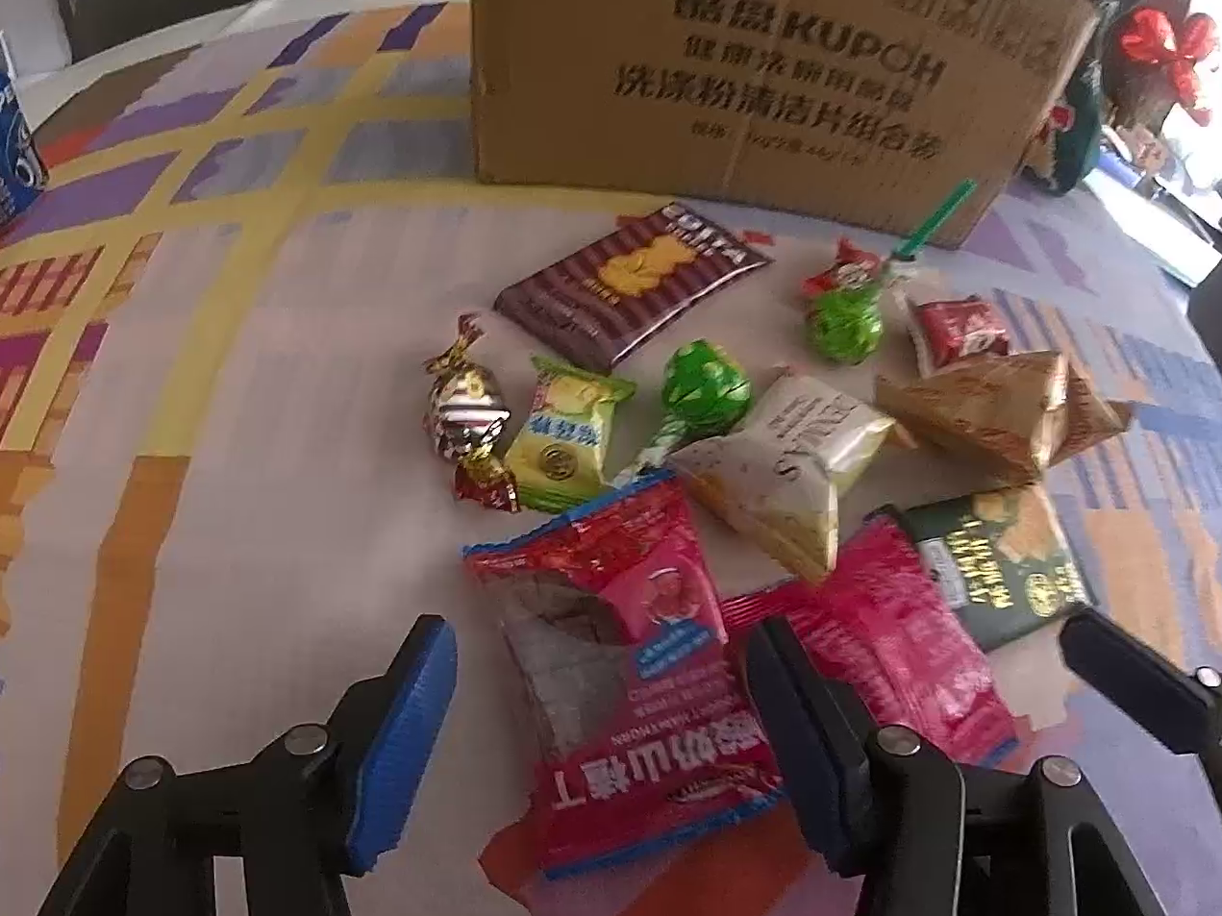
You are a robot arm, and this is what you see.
Where is the red yogurt hawthorn packet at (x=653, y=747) located with respect to the camera? Answer as x, y, z in millimeters, with axes x right, y down, z forward. -> (11, 55, 110)
